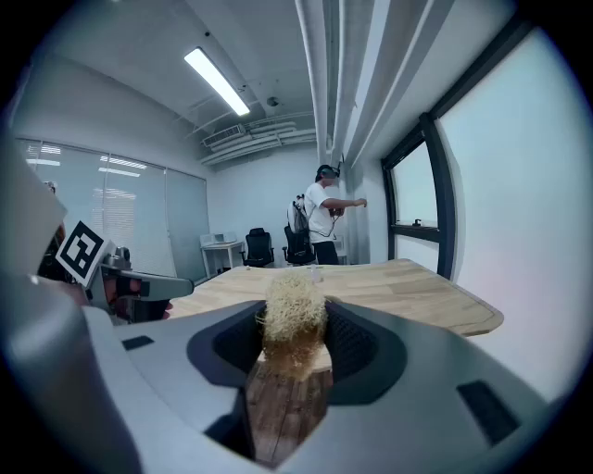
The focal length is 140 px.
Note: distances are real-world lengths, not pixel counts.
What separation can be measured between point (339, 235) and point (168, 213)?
327.1cm

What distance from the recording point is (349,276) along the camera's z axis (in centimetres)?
74.5

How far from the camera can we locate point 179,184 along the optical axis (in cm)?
219.5

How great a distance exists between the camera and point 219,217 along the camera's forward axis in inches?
123.23

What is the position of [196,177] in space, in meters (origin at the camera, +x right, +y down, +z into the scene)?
(-2.295, -1.298, 2.672)

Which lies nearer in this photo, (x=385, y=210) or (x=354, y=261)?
(x=385, y=210)

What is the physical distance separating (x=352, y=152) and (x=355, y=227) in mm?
1276

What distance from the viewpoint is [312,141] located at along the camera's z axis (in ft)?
8.116

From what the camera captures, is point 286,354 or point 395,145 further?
point 395,145

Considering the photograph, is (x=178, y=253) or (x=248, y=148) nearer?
(x=178, y=253)

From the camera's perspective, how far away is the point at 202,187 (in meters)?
2.896

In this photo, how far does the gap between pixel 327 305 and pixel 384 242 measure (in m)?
1.913

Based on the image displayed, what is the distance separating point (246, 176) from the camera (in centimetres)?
298.9

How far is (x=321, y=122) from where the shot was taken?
3.700 ft

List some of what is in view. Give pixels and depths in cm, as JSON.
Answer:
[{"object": "scrubber", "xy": [294, 316], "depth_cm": 8.8}]

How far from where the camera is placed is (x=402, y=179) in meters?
1.245

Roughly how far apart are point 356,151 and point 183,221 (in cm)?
331.7

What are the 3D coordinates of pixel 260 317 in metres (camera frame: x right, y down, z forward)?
(-0.024, 0.057, 0.085)
